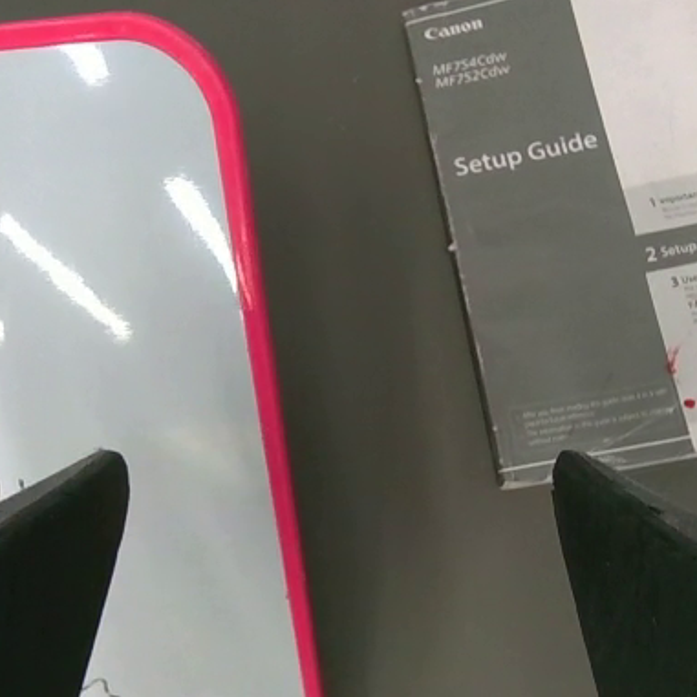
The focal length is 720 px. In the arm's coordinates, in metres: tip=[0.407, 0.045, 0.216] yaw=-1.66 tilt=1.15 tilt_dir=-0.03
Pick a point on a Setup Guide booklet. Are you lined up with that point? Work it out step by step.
Setup Guide booklet: pixel (675, 299)
Spot straight below the gripper: (398, 526)
Gap right in the image: about 0.132 m
Gap up in the image: about 0.103 m
Image right, in the arm's axes = (cos(yaw), sin(yaw)) = (cos(-1.66), sin(-1.66)) = (-0.089, -0.996)
Image up, in the arm's axes = (-sin(yaw), cos(yaw)) = (0.996, -0.089)
Move = gap right * image right + gap up * image up = 0.132 * (-0.089, -0.996) + 0.103 * (0.996, -0.089) = (0.091, -0.141) m
Goal = tip + move = (0.407, 0.045) + (0.091, -0.141) = (0.498, -0.096) m
Length of the move = sqrt(0.091^2 + (-0.141)^2) = 0.168 m
Lined up (within 0.02 m)? 0.168 >= 0.02, so no
